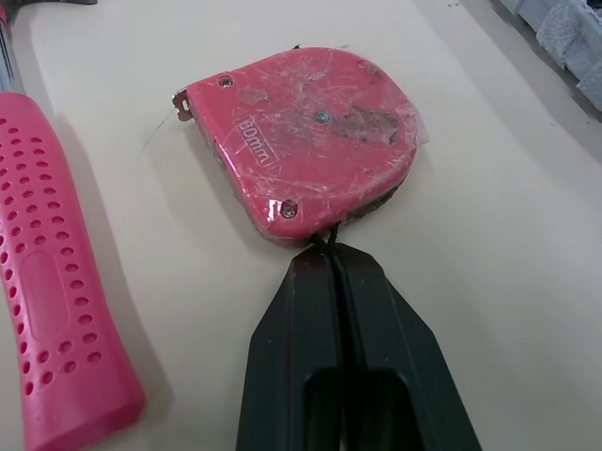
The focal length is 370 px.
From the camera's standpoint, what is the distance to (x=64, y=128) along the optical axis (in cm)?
11.7

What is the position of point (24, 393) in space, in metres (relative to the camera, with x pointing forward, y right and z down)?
(0.073, -0.054, 0.033)

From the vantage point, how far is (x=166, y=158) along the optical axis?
11.2cm

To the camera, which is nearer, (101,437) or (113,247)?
(101,437)

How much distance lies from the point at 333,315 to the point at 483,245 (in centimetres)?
5.7

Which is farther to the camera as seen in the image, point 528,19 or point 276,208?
point 528,19

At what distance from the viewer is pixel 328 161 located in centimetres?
9.6

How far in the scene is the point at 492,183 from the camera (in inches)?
4.32

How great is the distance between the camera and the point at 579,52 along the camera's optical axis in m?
0.12

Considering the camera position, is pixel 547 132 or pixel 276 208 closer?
pixel 276 208

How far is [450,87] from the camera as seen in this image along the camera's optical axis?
12.5cm

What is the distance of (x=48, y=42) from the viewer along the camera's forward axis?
0.13 metres

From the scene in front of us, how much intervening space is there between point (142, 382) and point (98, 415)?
0.046 feet

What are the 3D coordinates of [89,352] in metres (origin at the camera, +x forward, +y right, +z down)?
(0.076, -0.043, 0.026)

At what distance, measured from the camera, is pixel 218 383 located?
0.280 ft

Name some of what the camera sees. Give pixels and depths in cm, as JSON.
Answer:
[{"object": "pink tape measure", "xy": [311, 135], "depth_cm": 9.9}]

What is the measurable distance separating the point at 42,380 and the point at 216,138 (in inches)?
2.60

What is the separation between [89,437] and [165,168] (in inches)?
2.75
